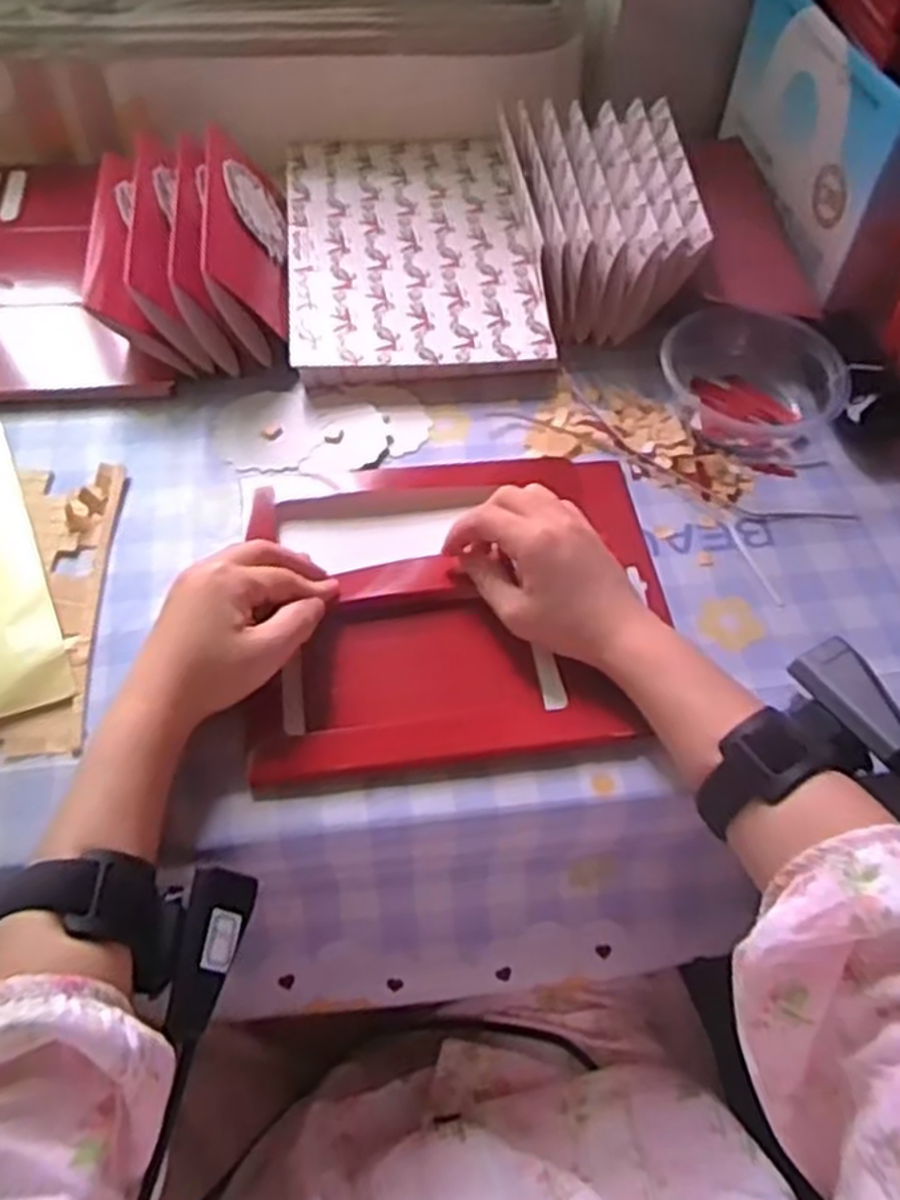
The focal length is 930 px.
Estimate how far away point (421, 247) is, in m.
0.676
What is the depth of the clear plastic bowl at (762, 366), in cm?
60.8
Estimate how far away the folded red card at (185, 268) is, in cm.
63.1
